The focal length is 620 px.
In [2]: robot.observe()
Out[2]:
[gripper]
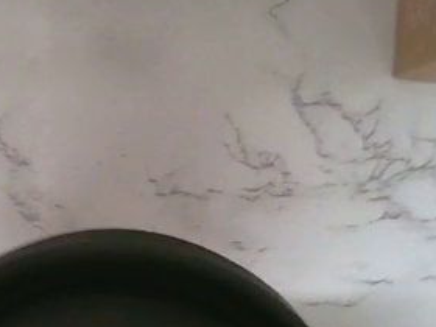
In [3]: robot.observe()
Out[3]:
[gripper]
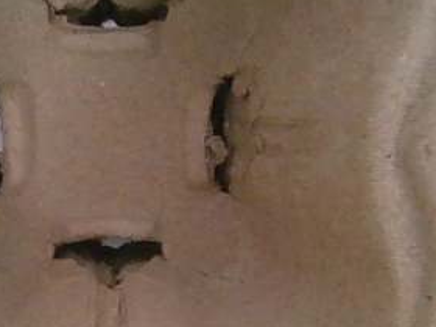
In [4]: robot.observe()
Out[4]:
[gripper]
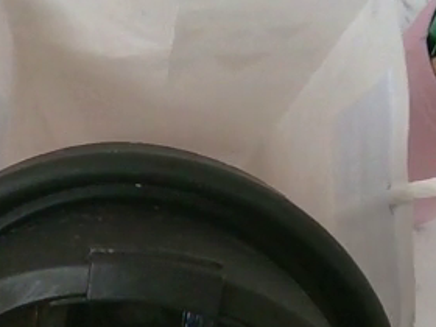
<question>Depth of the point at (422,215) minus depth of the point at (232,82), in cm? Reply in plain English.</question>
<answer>The distance from the camera to the point at (422,215) exceeds that to the point at (232,82) by 17.5 cm.</answer>
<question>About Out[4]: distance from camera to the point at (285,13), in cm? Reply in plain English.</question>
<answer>The point at (285,13) lies at roughly 20.7 cm from the camera.</answer>
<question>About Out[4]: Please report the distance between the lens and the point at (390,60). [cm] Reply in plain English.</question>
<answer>The depth at the point at (390,60) is 18.7 cm.</answer>
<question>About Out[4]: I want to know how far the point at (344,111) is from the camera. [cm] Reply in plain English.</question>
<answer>The z-distance from the camera to the point at (344,111) is 21.1 cm.</answer>
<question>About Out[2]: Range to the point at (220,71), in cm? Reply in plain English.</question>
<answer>The z-distance from the camera to the point at (220,71) is 21.3 cm.</answer>
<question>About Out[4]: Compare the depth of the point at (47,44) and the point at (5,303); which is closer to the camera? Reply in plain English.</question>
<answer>Between the point at (47,44) and the point at (5,303), the one that comes first in depth is the point at (5,303).</answer>
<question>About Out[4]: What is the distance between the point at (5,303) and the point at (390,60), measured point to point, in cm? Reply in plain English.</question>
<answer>Straight-line distance, the point at (5,303) to the point at (390,60): 14.6 cm.</answer>
